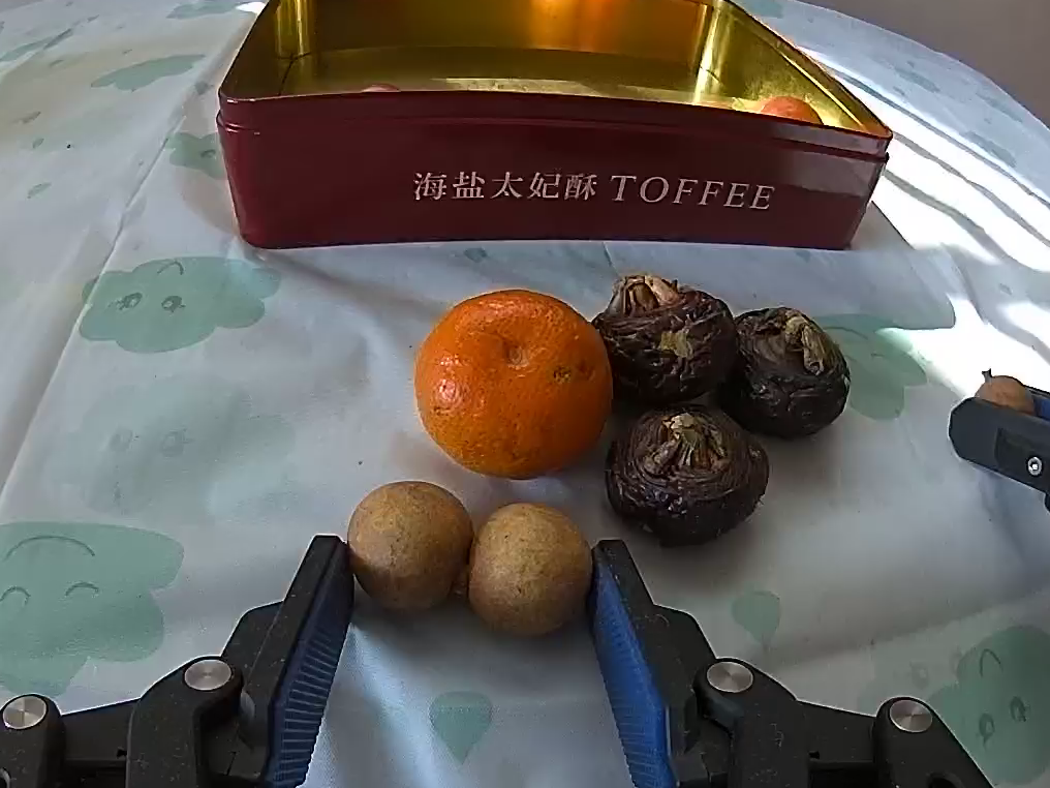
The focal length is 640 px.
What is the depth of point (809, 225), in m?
0.206
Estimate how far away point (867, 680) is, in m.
0.111
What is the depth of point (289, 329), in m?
0.170
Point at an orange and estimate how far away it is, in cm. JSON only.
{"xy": [512, 375], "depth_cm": 12.5}
